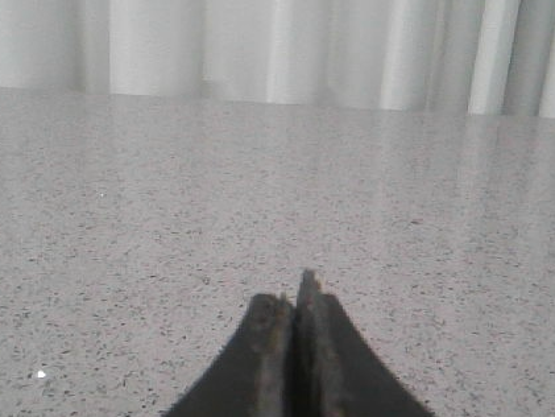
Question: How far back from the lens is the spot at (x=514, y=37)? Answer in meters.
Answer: 0.724 m.

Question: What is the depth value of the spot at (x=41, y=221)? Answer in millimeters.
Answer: 401 mm.

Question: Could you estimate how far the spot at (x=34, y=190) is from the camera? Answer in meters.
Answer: 0.450 m.

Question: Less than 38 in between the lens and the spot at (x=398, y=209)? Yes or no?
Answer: Yes.

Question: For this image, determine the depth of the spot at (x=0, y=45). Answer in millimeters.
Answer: 717 mm.

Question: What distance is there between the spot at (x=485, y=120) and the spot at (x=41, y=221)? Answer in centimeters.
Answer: 50.0 cm.

